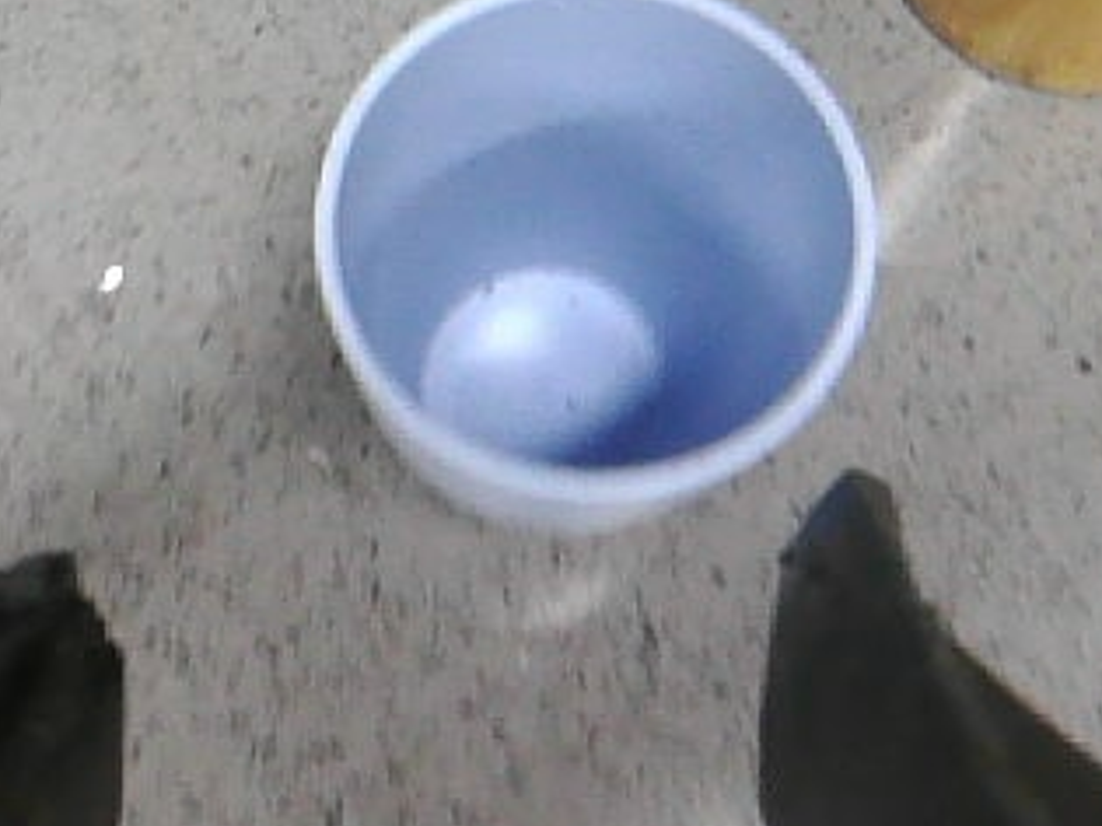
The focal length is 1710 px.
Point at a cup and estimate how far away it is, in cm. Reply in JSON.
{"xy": [596, 236], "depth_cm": 32.2}
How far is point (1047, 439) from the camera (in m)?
0.339
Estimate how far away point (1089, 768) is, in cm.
8.9
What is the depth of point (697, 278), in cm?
30.8
